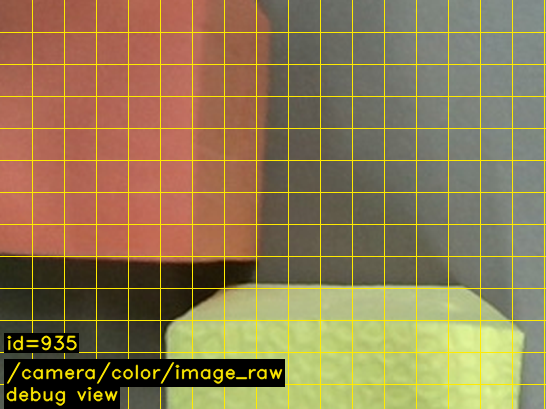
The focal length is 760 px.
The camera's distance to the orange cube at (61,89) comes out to fourteen centimetres.
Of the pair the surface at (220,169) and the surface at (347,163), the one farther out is the surface at (347,163).
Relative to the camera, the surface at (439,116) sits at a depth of nineteen centimetres.
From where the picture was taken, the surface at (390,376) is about twelve centimetres away.
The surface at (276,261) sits nineteen centimetres from the camera.
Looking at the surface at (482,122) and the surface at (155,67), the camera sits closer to the surface at (155,67).
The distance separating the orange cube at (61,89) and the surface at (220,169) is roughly three centimetres.
